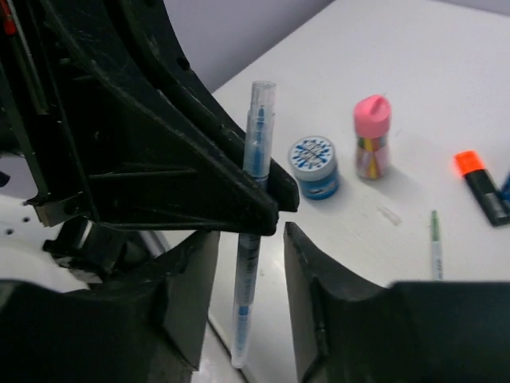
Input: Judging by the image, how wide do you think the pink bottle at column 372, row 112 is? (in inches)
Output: Close to 1.4 inches.
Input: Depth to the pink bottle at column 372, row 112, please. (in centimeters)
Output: Roughly 35.2 centimeters from the viewpoint.
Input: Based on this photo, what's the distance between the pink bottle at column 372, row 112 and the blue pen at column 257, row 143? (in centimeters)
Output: approx 28.2 centimeters
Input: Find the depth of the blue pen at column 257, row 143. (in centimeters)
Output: The camera is 10.9 centimeters from the blue pen at column 257, row 143.
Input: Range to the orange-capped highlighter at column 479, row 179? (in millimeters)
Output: I'd say 387 millimeters.
